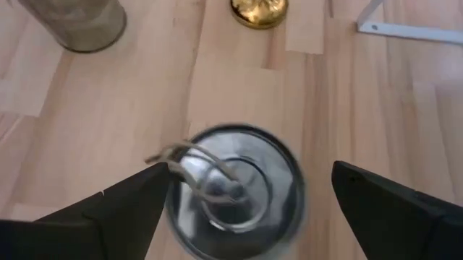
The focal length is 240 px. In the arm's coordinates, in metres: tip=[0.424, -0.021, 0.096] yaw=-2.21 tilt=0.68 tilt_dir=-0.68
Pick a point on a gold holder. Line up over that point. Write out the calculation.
Gold holder: pixel (259, 14)
Going straight down, the gripper lands at: (247, 178)
Error right in the picture ~ 0.024 m
Error up in the picture ~ 0.186 m
Picture right, in the arm's axes = (cos(yaw), sin(yaw)) = (cos(-2.21), sin(-2.21)) = (-0.597, -0.803)
Picture up, in the arm's axes = (-sin(yaw), cos(yaw)) = (0.803, -0.597)
Move = error right * picture right + error up * picture up = 0.024 * (-0.597, -0.803) + 0.186 * (0.803, -0.597) = (0.135, -0.130) m
New position = tip + move = (0.424, -0.021) + (0.135, -0.130) = (0.559, -0.151) m
Distance to move = sqrt(0.135**2 + (-0.130)**2) = 0.187 m
Lined up already (within 0.02 m)? 0.187 >= 0.02, so no
